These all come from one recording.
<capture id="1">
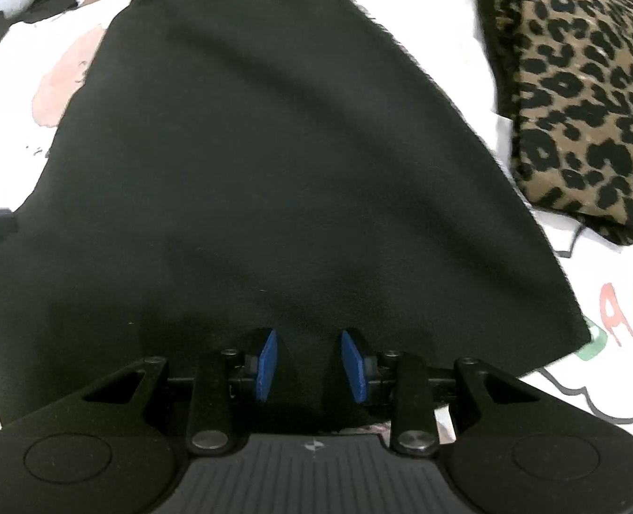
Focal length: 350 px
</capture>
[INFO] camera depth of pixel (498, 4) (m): 0.187
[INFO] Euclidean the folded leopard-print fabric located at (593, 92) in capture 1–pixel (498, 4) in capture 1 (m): 0.100
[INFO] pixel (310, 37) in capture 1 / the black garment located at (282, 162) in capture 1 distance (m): 0.117
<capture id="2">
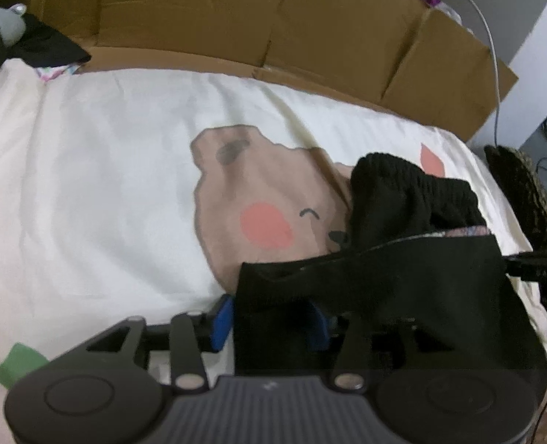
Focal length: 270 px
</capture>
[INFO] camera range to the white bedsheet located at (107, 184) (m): 0.163
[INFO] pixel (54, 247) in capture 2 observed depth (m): 0.126
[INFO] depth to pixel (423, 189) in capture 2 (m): 0.199
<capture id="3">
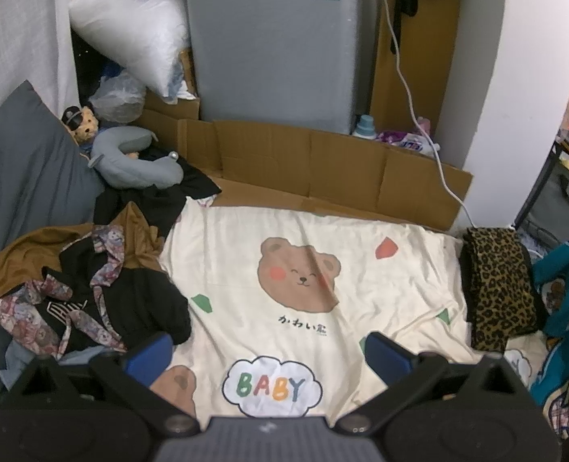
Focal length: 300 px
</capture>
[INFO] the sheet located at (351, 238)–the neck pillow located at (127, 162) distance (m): 0.631
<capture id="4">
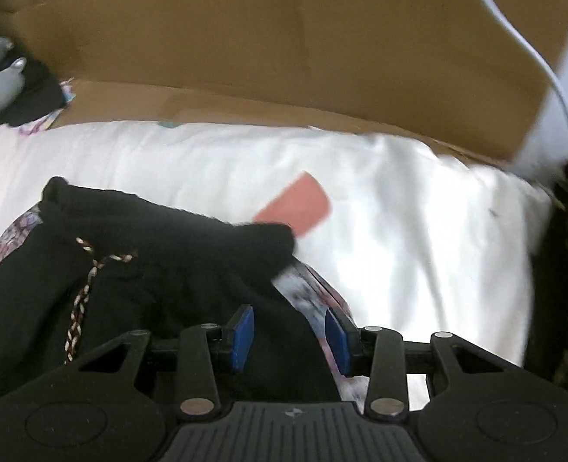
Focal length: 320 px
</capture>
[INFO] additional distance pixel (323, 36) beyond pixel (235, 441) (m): 0.219
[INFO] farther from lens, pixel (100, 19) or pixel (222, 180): pixel (100, 19)
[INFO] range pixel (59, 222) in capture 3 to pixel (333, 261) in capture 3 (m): 0.711
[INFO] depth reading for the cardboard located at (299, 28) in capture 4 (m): 0.273
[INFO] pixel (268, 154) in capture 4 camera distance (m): 0.315
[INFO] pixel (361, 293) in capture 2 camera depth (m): 0.146
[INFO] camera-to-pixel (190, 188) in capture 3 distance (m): 0.854
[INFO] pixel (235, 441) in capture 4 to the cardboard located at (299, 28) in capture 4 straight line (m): 0.327
